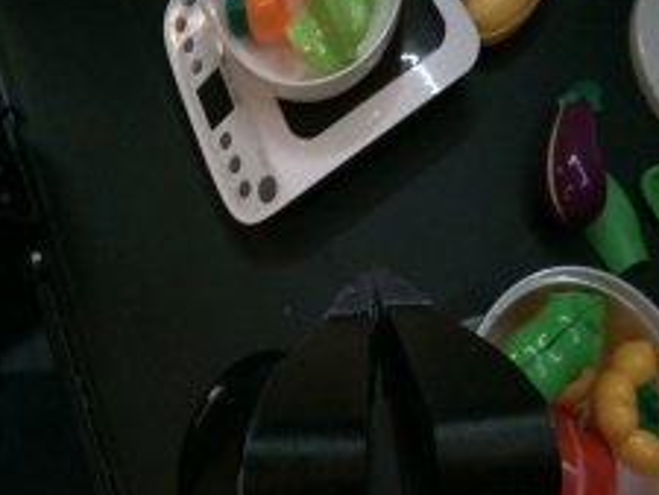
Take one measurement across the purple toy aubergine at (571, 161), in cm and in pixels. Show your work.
Real size ≈ 3.3 cm
Endpoints: (546, 161), (601, 161)
Size in the image = 601 - 546 = 55 px
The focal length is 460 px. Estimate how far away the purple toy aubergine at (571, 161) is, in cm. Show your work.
Depth = focal length · real size / size in the image = 460 · 3.3 / 55 = 27.6 cm
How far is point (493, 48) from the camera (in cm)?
34.4
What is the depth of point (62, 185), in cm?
35.7
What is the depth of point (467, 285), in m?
0.30
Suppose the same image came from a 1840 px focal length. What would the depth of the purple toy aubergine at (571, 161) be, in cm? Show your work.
Depth = focal length · real size / size in the image = 1840 · 3.3 / 55 = 110.4 cm
